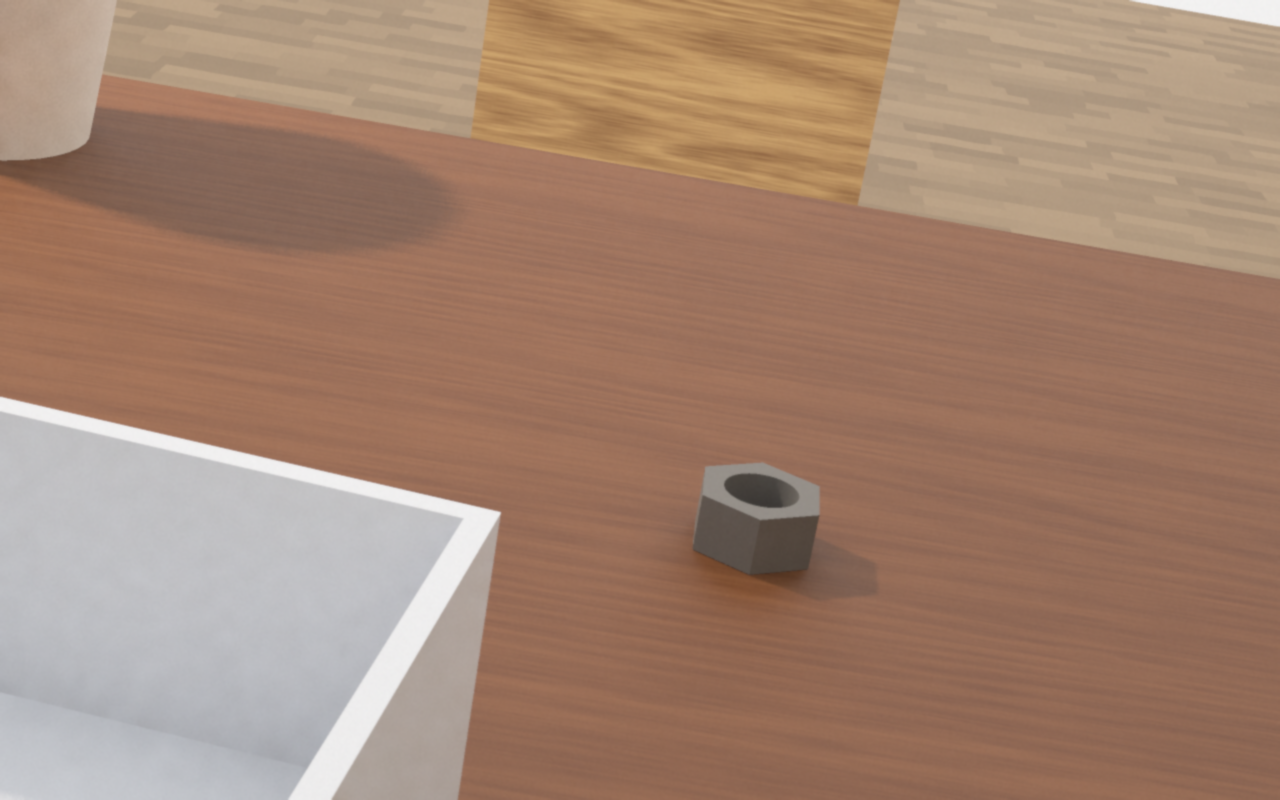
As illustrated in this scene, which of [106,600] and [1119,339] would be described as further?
[1119,339]

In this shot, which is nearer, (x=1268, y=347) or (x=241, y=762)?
(x=241, y=762)

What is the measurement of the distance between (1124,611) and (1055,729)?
61 mm

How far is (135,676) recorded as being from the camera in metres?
0.397

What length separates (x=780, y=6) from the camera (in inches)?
73.74

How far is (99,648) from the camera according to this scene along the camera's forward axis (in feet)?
1.300

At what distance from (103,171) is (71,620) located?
294 millimetres

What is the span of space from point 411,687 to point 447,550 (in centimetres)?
3.4

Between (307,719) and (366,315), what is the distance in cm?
21.7

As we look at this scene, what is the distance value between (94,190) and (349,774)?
38.0 cm

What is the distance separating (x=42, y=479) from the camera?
0.386m

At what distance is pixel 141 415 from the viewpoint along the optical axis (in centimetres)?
52.1

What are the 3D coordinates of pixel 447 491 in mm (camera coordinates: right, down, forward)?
(-43, 20, 511)

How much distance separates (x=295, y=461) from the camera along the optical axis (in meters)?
0.512

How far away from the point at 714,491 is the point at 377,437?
83mm

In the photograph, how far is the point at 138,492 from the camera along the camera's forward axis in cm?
38.4

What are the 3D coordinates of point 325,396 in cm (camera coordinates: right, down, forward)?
(-7.4, -0.1, 54.6)

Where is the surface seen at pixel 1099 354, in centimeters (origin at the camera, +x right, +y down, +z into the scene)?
(13.1, -1.3, 65.7)

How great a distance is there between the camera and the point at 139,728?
400 millimetres

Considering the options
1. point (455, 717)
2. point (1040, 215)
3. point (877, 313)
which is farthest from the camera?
point (1040, 215)

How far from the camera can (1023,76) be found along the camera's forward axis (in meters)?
4.241

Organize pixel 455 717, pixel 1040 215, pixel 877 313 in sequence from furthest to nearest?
pixel 1040 215, pixel 877 313, pixel 455 717

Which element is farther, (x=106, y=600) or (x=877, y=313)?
(x=877, y=313)
